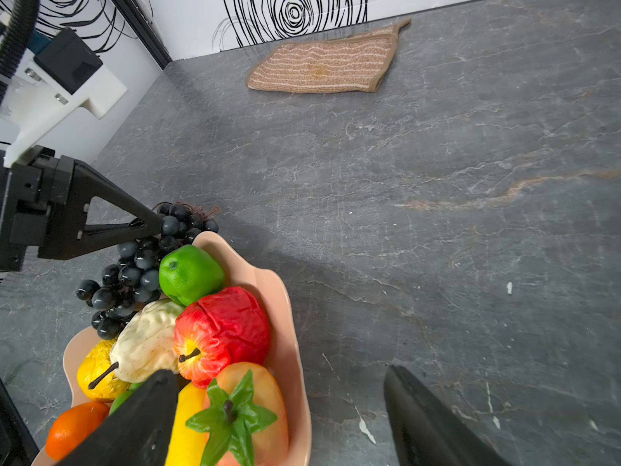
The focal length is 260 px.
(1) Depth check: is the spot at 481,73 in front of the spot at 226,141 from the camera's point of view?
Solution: Yes
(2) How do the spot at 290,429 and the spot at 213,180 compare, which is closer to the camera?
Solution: The spot at 290,429
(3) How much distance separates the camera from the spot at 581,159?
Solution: ~25.3 cm
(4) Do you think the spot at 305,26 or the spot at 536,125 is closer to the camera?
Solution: The spot at 536,125
